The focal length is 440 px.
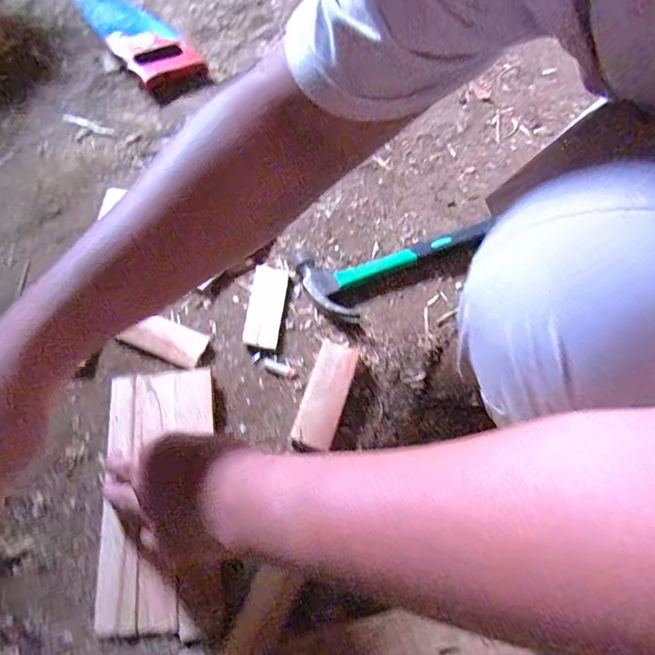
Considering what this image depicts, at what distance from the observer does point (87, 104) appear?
1.955 feet

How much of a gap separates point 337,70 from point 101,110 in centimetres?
46.7

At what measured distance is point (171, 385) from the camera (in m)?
0.416

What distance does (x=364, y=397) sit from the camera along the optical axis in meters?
0.428

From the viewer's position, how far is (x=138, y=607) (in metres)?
0.341

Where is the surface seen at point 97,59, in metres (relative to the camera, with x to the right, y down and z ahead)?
(-0.338, -0.392, 0.636)

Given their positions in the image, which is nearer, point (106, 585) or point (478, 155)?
point (106, 585)

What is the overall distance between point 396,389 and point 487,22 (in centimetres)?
29.1

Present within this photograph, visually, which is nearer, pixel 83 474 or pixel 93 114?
pixel 83 474

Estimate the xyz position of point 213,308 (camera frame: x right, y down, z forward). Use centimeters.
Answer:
(-12.1, -2.0, 46.1)

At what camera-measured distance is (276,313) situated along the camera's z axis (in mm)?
464

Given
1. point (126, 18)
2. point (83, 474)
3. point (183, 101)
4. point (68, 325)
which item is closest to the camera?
point (68, 325)

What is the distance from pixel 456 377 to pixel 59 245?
46.2cm

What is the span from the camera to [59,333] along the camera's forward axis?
0.803 ft

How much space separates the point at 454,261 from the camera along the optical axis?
0.499m

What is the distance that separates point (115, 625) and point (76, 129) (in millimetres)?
575

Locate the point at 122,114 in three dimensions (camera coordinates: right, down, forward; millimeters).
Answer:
(-279, -288, 590)

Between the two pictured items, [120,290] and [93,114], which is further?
[93,114]

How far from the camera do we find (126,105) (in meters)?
0.601

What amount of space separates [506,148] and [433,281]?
0.762 feet

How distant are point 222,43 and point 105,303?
562mm

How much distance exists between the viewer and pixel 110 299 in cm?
26.9

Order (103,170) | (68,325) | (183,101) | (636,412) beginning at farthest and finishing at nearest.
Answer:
(183,101) → (103,170) → (68,325) → (636,412)
